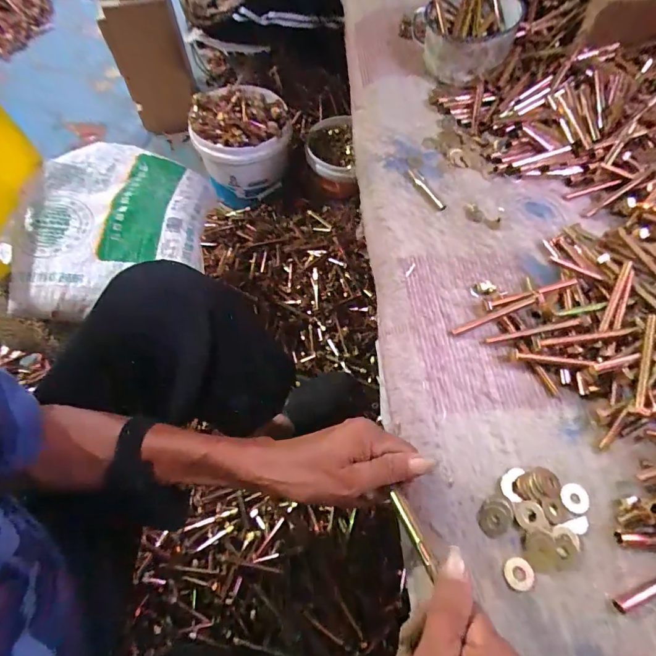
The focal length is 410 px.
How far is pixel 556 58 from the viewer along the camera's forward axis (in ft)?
2.107

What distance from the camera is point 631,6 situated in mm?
623

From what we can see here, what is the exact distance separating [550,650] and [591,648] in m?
0.034

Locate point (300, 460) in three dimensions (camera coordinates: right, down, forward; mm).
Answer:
(-21, 104, 317)

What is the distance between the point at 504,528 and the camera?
0.359 metres

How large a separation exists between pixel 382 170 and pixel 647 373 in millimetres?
429

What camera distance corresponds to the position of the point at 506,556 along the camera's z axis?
351 millimetres

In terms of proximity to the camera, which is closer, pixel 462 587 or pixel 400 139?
pixel 462 587

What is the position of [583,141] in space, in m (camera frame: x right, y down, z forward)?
(0.367, -0.268, 0.584)

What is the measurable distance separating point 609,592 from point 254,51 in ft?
4.563

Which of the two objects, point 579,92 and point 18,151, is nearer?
point 579,92

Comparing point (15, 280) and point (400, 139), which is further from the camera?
point (15, 280)

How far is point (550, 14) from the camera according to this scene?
0.696 m

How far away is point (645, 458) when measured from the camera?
394 millimetres

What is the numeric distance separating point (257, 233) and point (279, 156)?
0.207 metres

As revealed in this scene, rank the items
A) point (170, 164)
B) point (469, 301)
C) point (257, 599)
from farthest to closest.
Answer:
point (170, 164) > point (257, 599) > point (469, 301)

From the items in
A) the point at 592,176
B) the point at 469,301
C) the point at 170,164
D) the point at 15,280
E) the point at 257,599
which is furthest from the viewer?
the point at 170,164

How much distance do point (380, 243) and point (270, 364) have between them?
1.460 ft

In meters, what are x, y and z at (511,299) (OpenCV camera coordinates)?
(0.211, -0.033, 0.468)

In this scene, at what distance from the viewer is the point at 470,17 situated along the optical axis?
67.4 centimetres

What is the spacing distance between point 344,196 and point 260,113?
0.304m

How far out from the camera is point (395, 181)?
59.4 cm

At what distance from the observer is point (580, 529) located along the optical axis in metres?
0.361
